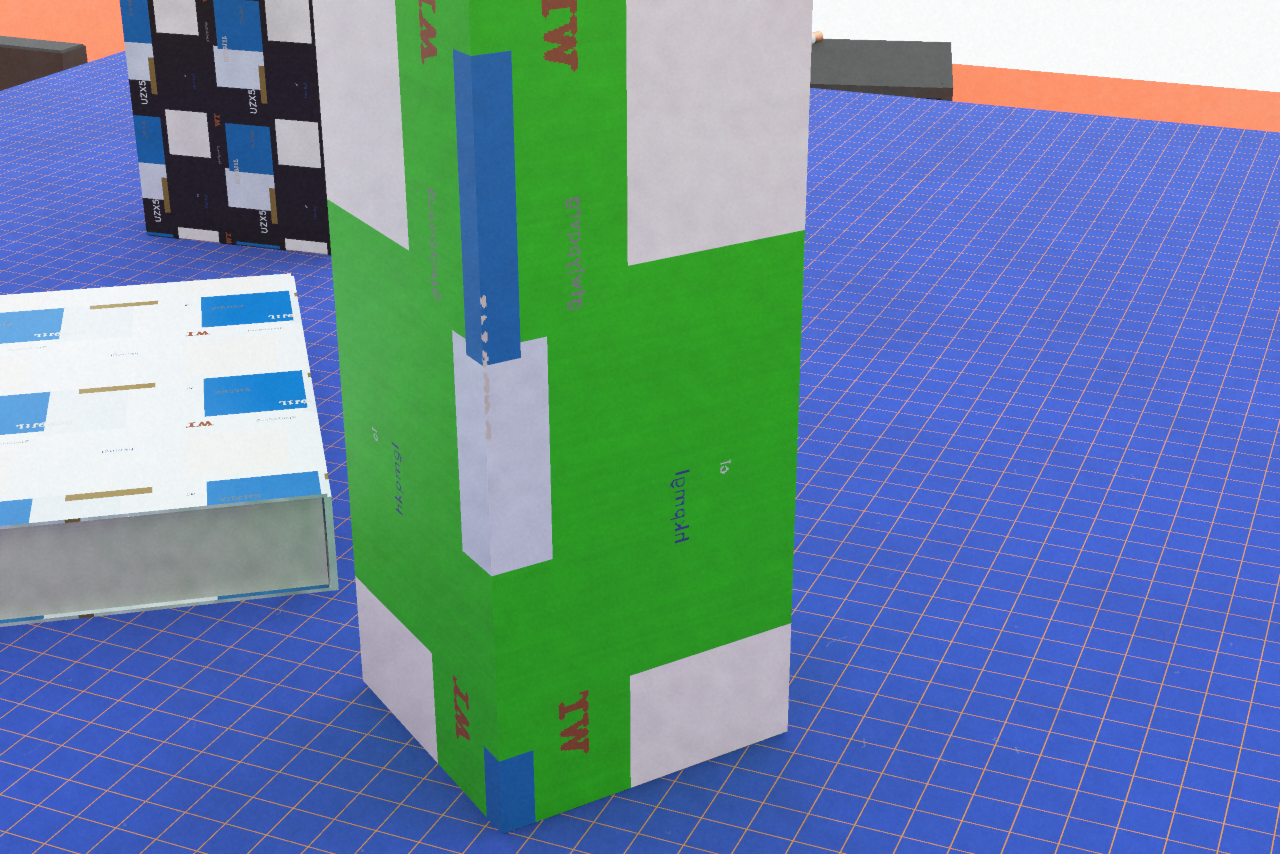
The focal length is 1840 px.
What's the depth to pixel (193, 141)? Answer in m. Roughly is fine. 0.76 meters
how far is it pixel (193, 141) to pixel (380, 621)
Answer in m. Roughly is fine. 0.38 meters
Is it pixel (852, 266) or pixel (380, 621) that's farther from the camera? pixel (852, 266)
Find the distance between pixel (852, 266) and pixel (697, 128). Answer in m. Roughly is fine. 0.39 meters
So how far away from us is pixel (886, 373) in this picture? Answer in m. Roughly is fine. 0.64 meters
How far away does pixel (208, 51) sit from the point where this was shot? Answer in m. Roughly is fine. 0.74 meters
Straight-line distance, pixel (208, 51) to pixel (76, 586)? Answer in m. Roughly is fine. 0.32 meters
